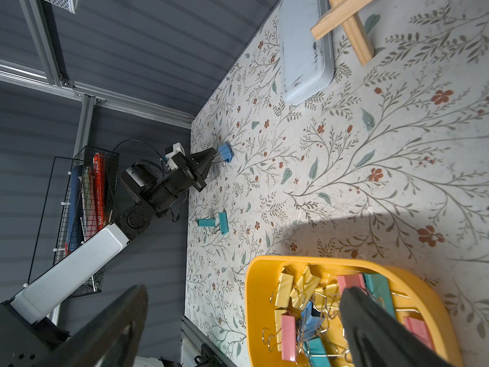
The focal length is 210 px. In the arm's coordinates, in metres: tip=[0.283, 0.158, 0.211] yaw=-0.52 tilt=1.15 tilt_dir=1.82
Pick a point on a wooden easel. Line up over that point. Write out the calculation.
Wooden easel: pixel (343, 14)
Where the gripper would land: (390, 272)
Offset right in the image ≈ 0.001 m
Offset up in the image ≈ 0.231 m
Image right, in the arm's axes = (cos(yaw), sin(yaw)) = (cos(-0.52), sin(-0.52)) = (0.868, -0.497)
Image up, in the arm's axes = (-sin(yaw), cos(yaw)) = (0.497, 0.868)
Move = offset right · image right + offset up · image up = 0.001 · (0.868, -0.497) + 0.231 · (0.497, 0.868) = (0.116, 0.200) m
New position = tip + move = (0.283, 0.158) + (0.116, 0.200) = (0.399, 0.358) m
Length of the move = √(0.116² + 0.200²) = 0.231 m
Lined up to begin with (within 0.02 m)? 0.231 ≥ 0.02, so no
